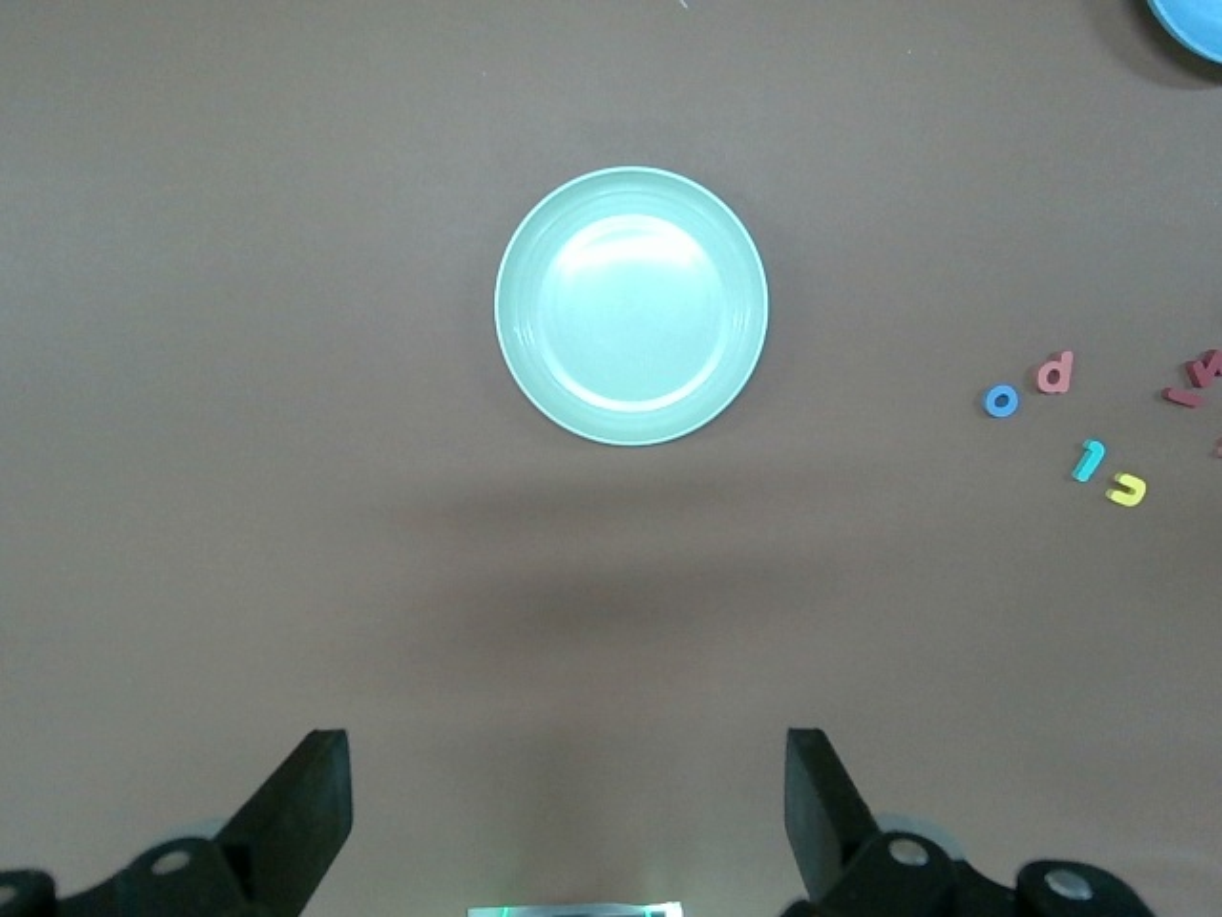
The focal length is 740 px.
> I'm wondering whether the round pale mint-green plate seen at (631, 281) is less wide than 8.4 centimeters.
no
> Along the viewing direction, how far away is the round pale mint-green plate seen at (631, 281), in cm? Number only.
55.0
